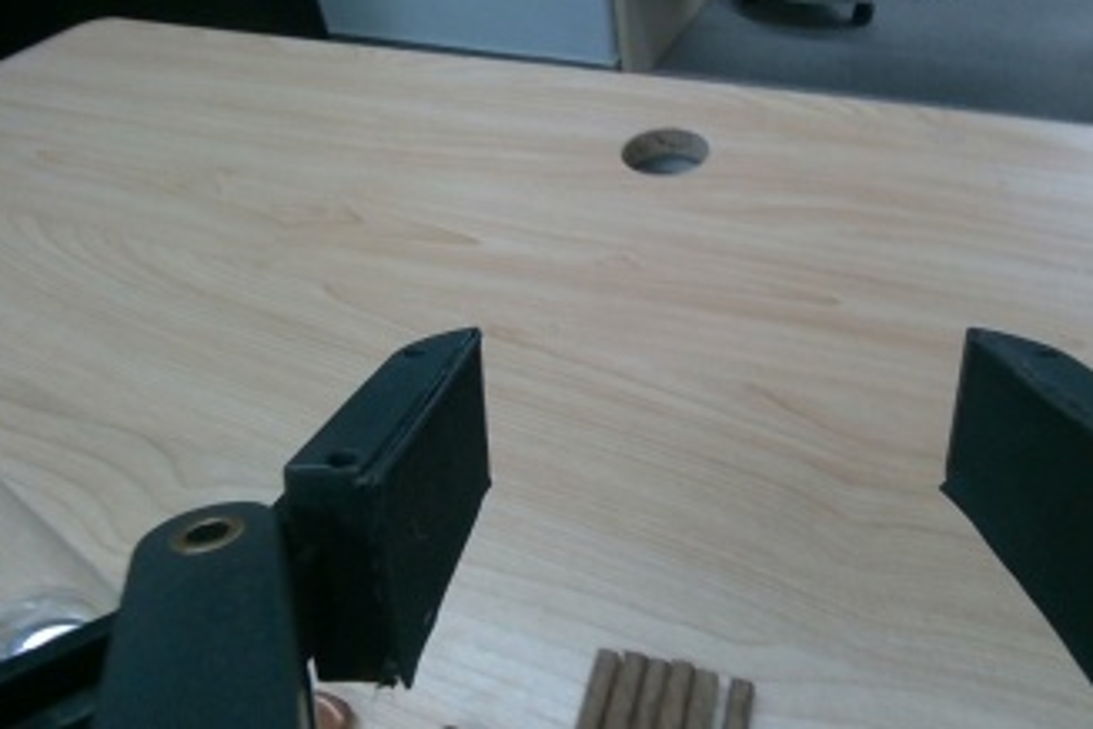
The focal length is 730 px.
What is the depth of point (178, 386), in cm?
30.4
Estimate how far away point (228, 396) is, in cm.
29.8
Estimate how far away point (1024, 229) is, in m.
0.343
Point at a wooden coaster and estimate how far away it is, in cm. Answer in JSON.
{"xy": [646, 693], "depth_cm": 20.2}
